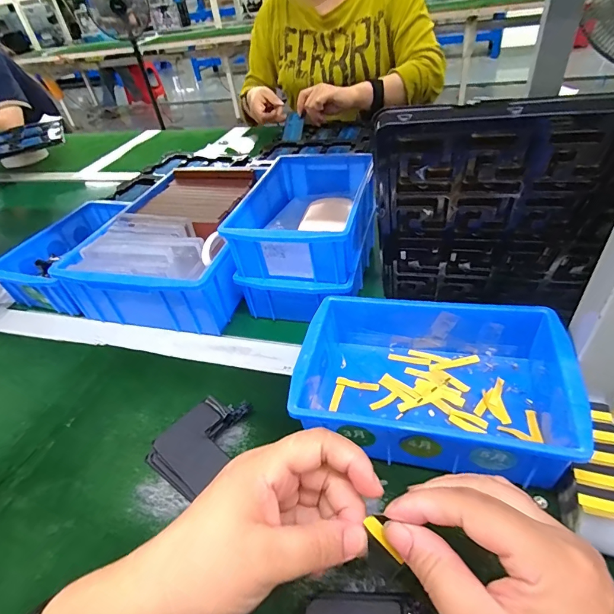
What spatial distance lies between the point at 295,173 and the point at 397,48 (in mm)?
606

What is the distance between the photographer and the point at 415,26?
87.4 cm

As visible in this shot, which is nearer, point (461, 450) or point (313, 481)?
point (313, 481)

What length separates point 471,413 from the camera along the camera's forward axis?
322mm

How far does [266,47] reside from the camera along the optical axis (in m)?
1.041

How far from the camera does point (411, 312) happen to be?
0.358 meters

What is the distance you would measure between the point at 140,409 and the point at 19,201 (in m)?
0.927

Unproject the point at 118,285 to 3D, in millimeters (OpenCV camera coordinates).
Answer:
(-197, -22, 411)

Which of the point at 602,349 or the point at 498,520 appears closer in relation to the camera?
the point at 498,520

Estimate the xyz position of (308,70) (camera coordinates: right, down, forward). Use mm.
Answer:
(4, -585, 973)

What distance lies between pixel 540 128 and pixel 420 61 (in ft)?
2.504

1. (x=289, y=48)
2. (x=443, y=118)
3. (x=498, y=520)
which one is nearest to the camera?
(x=498, y=520)

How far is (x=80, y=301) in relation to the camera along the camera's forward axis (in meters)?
0.498

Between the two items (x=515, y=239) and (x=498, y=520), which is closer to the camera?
(x=498, y=520)

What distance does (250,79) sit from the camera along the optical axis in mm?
1098

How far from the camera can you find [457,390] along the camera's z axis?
1.107ft

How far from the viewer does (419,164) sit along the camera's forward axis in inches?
10.98

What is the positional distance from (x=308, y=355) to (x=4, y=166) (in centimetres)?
114.6

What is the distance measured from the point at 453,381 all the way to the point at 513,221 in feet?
0.466

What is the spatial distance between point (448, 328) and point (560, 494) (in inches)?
5.76

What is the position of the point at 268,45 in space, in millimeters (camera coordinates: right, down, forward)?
(-103, -690, 1037)

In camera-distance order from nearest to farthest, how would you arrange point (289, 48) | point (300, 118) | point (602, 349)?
1. point (602, 349)
2. point (300, 118)
3. point (289, 48)

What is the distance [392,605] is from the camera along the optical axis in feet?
0.717
